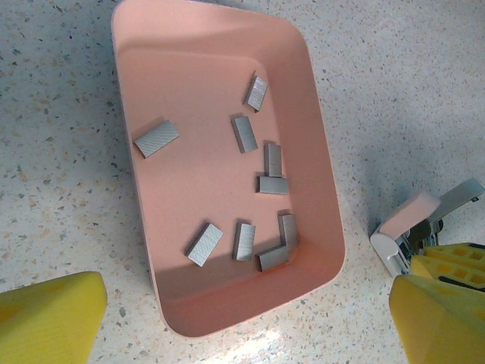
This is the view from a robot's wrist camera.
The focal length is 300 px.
Question: How far left or right of the fingertips is the pink tray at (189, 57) in centimeters? Format: JSON Count right as positive.
Answer: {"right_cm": -4.1}

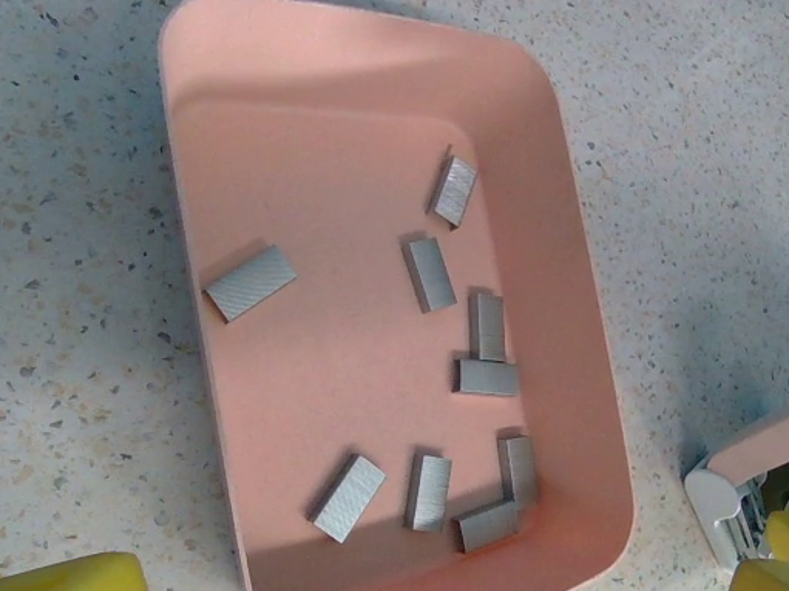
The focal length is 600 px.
Question: How far left or right of the fingertips is the pink tray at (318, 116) in centimeters? Format: JSON Use signs: + is right.
Answer: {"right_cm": -4.1}

